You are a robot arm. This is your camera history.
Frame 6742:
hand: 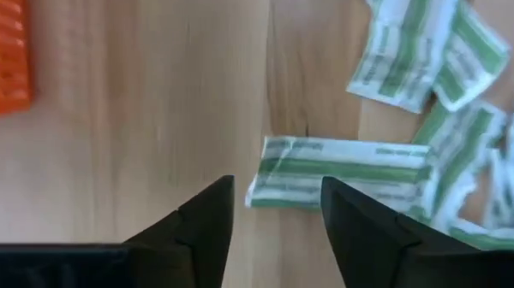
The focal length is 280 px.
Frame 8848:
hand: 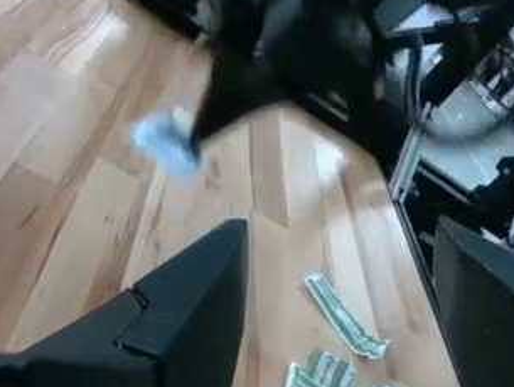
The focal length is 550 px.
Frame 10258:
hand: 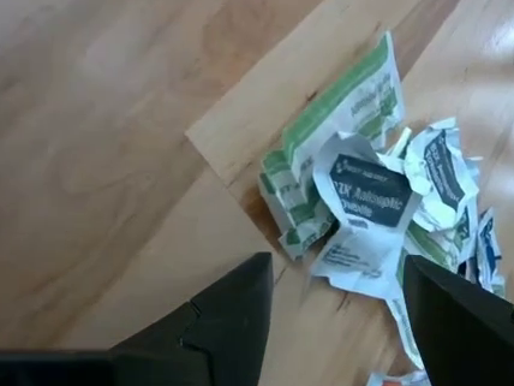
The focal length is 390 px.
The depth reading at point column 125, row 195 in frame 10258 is 0.08 meters.
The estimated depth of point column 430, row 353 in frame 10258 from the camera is 0.08 meters.
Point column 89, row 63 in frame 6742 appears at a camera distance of 0.12 meters.
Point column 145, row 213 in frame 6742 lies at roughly 0.13 meters from the camera.
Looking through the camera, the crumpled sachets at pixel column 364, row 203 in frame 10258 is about 0.12 meters away.
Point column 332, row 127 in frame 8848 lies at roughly 0.79 meters from the camera.
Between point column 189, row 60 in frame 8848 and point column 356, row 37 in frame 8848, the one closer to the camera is point column 356, row 37 in frame 8848.
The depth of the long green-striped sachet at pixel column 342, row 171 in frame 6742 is 0.13 meters.
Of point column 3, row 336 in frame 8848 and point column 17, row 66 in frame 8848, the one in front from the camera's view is point column 3, row 336 in frame 8848.
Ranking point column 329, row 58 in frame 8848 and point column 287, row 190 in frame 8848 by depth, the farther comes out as point column 287, row 190 in frame 8848.
